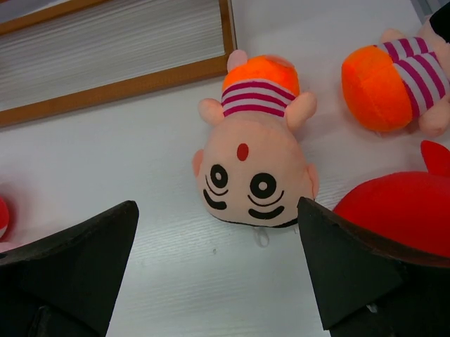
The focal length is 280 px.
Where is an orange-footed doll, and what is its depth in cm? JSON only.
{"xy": [254, 172], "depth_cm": 22.6}
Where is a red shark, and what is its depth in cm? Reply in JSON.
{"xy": [397, 210], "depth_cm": 22.4}
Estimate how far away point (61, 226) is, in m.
0.364
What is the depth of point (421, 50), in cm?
23.7
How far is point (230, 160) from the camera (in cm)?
23.3
